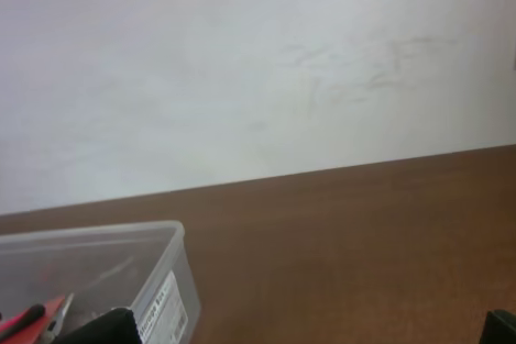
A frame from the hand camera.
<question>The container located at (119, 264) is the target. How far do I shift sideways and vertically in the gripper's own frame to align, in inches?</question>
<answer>Left by 7.5 inches and down by 5.4 inches.</answer>
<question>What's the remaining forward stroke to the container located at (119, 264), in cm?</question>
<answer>22.1 centimetres.</answer>
